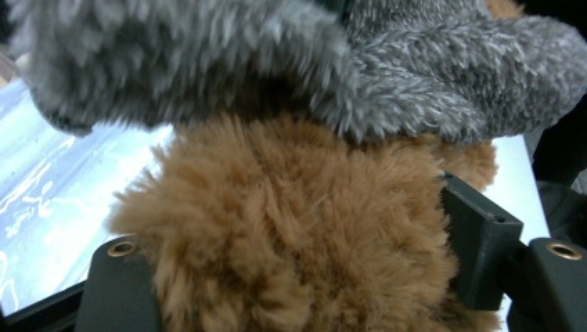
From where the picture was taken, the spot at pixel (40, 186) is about 23 cm away.
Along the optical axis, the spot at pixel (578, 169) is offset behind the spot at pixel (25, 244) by 19 cm.
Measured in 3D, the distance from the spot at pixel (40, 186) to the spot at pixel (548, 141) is 56 cm.
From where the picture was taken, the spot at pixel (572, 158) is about 39 cm away.
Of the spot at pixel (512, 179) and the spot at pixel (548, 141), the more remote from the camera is the spot at pixel (548, 141).
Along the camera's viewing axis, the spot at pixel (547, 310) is 5 cm out.
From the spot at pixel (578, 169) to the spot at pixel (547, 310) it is 47 cm.
